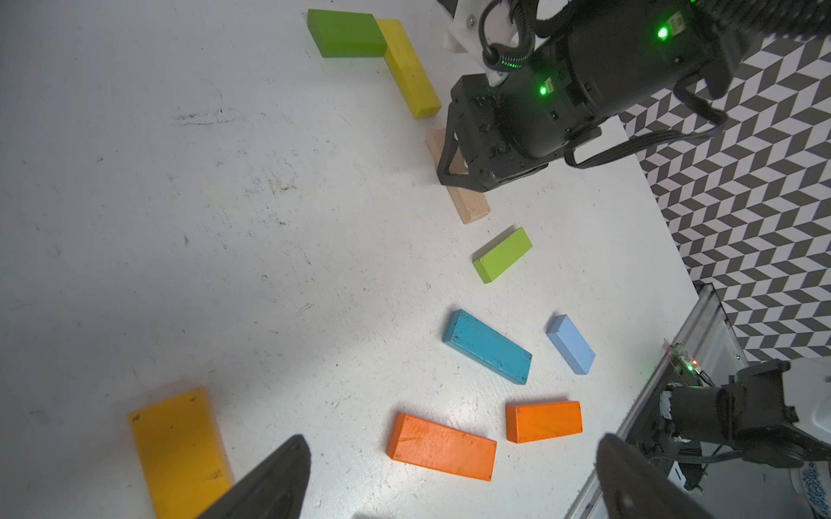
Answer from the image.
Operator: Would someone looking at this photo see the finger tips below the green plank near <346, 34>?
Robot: Yes.
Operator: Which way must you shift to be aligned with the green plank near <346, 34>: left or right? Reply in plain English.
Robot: With the gripper as reference, the green plank near <346, 34> sits to the left.
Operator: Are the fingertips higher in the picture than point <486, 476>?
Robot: Yes.
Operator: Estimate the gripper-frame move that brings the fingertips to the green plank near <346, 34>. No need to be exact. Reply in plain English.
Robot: The hand-frame displacement from the fingertips to the green plank near <346, 34> is 0.08 m left, 0.15 m up and 0.26 m forward.
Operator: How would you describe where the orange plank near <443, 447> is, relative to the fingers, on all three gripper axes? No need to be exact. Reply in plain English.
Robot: The gripper-frame move from the fingertips to the orange plank near <443, 447> is 0.00 m right, 0.12 m down and 0.08 m forward.
